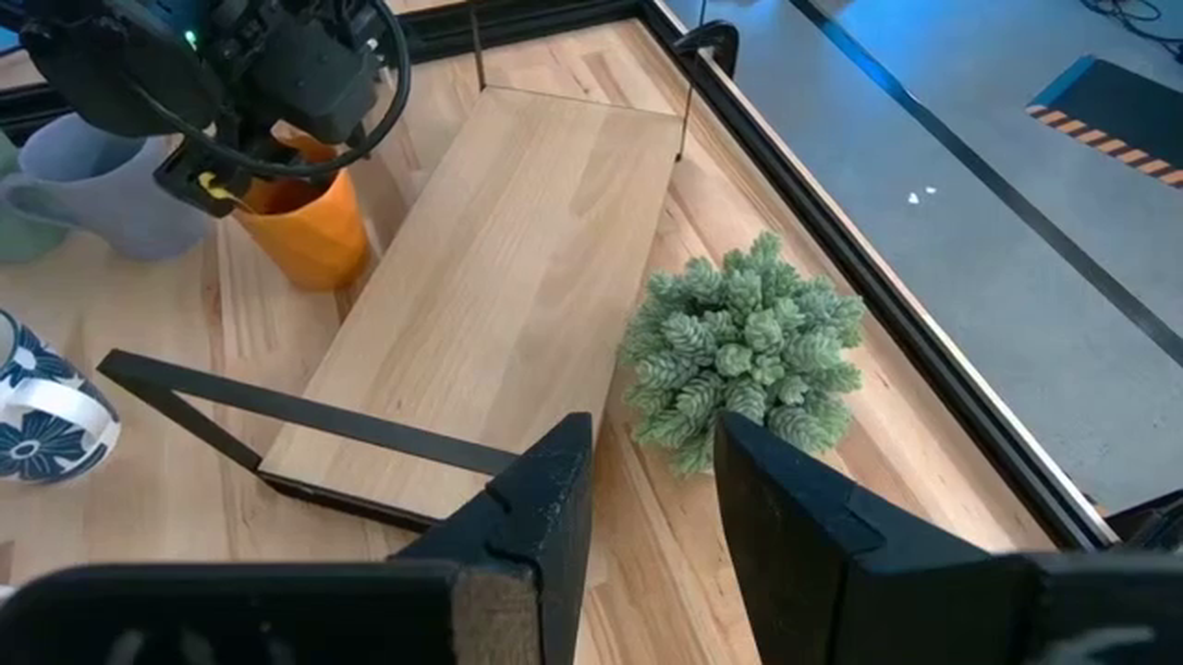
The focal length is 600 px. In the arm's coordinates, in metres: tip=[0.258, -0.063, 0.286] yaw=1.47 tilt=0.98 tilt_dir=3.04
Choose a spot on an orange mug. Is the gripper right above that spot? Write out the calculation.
Orange mug: at (302, 220)
Going straight down, the gripper lands at: (621, 658)
Offset right in the picture: about -0.225 m
Offset up in the picture: about 0.262 m
Picture right, in the arm's axes = (cos(yaw), sin(yaw)) = (cos(1.47), sin(1.47)) = (0.101, 0.995)
Picture up, in the arm's axes = (-sin(yaw), cos(yaw)) = (-0.995, 0.101)
Move = offset right * picture right + offset up * picture up = -0.225 * (0.101, 0.995) + 0.262 * (-0.995, 0.101) = (-0.283, -0.197) m
Goal = tip + move = (0.258, -0.063) + (-0.283, -0.197) = (-0.025, -0.260) m
Distance to move = sqrt((-0.283)^2 + (-0.197)^2) = 0.345 m
Lined up (within 0.02 m)? 0.345 >= 0.02, so no
